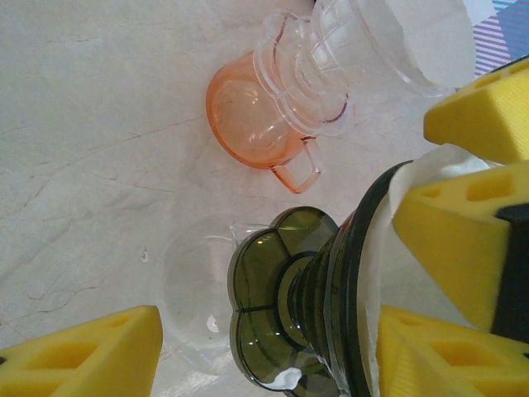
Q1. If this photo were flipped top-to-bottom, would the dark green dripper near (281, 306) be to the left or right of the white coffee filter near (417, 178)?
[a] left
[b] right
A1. [a]

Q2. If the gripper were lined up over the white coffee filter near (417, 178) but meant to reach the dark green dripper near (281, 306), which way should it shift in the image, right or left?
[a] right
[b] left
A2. [b]

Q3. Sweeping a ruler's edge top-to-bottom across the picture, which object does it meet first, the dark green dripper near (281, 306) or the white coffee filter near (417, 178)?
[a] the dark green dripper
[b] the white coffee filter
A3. [b]

